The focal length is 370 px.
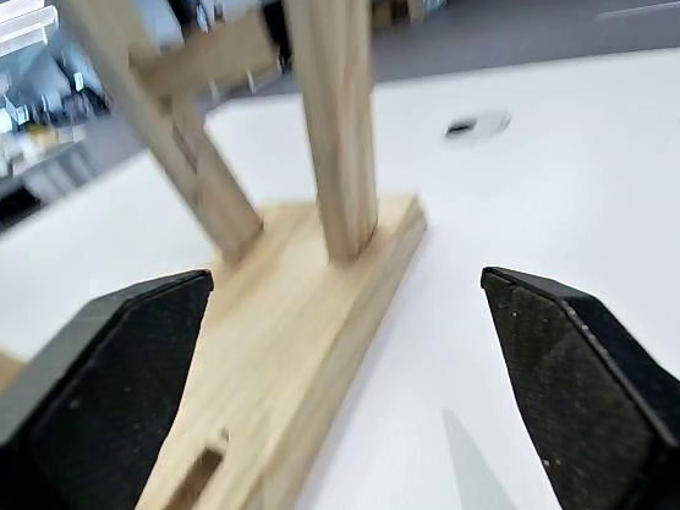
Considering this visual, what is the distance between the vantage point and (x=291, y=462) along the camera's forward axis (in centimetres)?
14.0

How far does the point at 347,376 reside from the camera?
0.169 metres

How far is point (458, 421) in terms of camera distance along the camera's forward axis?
143mm

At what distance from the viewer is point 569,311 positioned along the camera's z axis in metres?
0.066

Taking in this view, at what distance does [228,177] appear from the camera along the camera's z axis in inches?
9.47

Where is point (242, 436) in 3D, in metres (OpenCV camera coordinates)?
(-0.037, 0.069, 0.140)

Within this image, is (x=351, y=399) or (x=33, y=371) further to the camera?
(x=351, y=399)

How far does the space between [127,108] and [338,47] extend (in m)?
0.125

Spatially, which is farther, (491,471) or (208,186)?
(208,186)

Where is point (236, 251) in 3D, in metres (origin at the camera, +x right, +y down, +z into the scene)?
(-0.070, -0.002, 0.250)

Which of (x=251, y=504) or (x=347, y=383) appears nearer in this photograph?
(x=251, y=504)

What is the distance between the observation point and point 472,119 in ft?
1.109

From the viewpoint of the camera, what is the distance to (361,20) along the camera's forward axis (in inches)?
6.14

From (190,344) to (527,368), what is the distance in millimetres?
77

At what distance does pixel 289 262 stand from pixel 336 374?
80mm

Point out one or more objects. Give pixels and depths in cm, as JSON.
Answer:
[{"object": "board", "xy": [288, 314], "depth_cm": 18.4}]

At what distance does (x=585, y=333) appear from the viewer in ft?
0.200
